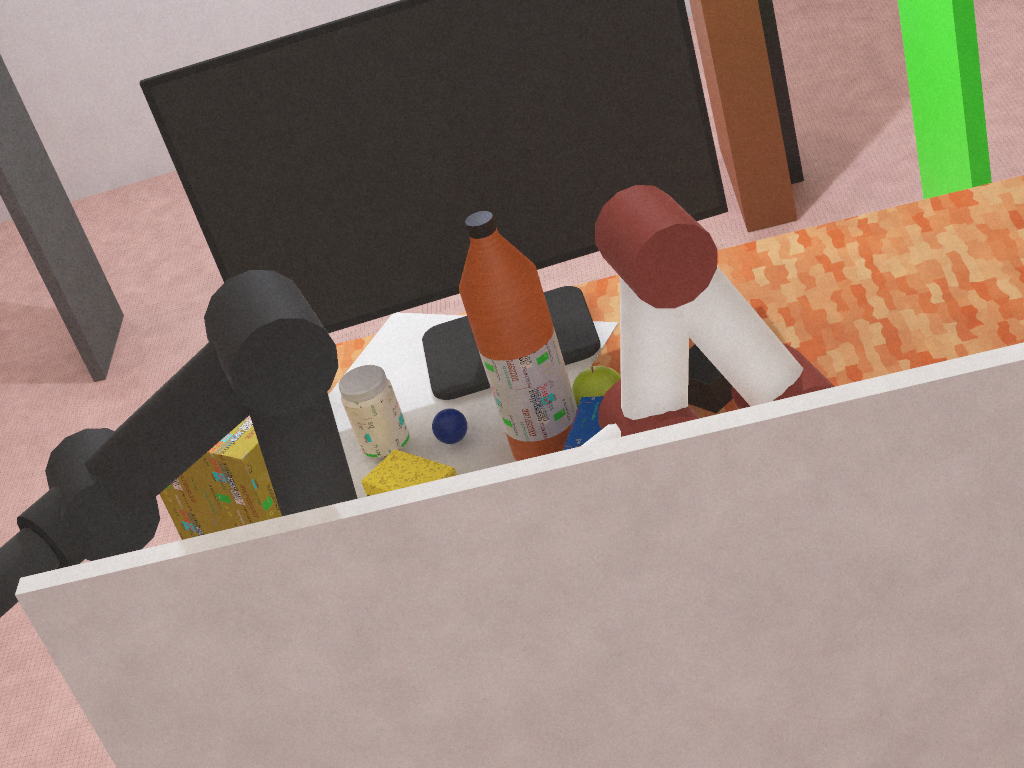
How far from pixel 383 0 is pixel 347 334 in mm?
1300

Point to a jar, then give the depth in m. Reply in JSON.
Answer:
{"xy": [373, 411], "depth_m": 1.918}

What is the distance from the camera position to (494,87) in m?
1.892

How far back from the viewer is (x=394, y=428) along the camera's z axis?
1.943m

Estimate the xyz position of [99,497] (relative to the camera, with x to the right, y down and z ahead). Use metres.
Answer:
(-0.360, 0.099, 1.419)

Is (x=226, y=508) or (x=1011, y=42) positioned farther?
(x=1011, y=42)

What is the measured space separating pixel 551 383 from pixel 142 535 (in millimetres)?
535

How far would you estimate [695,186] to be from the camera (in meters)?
2.001

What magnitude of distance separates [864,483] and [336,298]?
936 millimetres

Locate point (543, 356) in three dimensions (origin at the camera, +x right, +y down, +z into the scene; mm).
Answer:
(35, -30, 1789)

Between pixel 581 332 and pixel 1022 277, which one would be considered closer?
pixel 1022 277

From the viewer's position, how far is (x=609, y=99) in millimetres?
1921

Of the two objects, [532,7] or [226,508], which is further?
[532,7]

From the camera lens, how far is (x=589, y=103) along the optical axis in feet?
6.300

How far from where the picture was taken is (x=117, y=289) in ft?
14.571

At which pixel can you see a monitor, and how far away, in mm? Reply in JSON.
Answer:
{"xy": [434, 143], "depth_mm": 1919}

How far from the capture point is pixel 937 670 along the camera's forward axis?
4.429ft

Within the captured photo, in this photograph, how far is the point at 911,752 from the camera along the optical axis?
1.405m

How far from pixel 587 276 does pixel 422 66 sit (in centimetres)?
203.1
